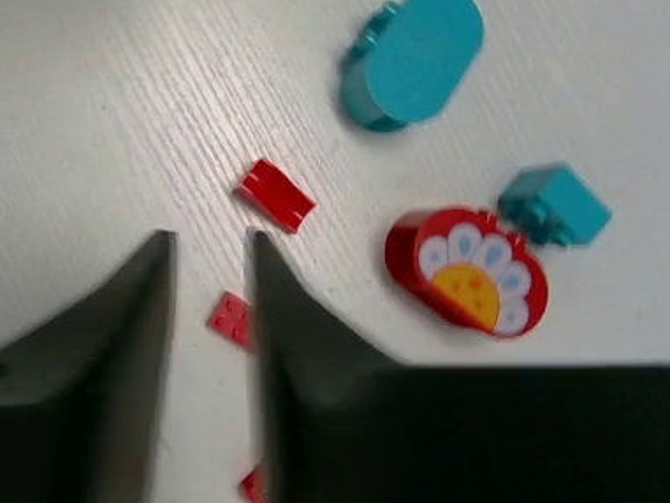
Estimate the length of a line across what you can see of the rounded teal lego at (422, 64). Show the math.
Actual size ≈ 4.4 cm
Opposite edges: (366, 28), (456, 86)
Size in the image = √((456 − 366)² + (86 − 28)²) = 107 px
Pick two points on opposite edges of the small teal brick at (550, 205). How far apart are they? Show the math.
Actual size ≈ 4.1 cm
Opposite edges: (520, 174), (588, 243)
Size in the image = √((588 − 520)² + (243 − 174)²) = 97 px
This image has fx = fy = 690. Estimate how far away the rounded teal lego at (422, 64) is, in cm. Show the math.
Depth = focal length × actual size / size in the image = 690 × 4.4 / 107 = 28.4 cm
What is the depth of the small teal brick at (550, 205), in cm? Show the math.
Depth = focal length × actual size / size in the image = 690 × 4.1 / 97 = 29.2 cm
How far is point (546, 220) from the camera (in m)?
0.292
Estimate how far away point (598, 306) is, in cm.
31.8
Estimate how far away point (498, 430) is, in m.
0.038
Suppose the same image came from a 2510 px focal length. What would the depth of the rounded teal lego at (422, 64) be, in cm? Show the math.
Depth = focal length × actual size / size in the image = 2510 × 4.4 / 107 = 103.2 cm
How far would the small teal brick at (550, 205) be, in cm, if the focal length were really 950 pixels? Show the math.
Depth = focal length × actual size / size in the image = 950 × 4.1 / 97 = 40.2 cm
